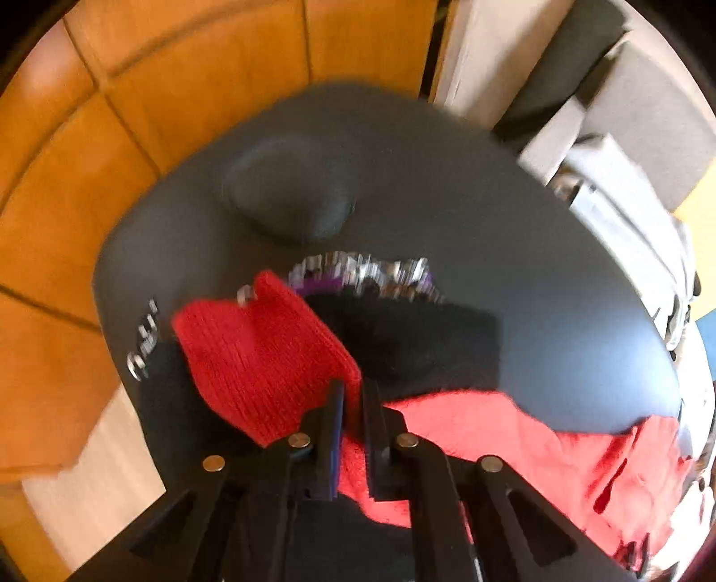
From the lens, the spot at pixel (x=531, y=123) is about 550 mm away.
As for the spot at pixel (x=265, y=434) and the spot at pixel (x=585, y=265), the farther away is the spot at pixel (x=585, y=265).
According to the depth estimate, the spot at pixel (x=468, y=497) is 60 mm from the camera.
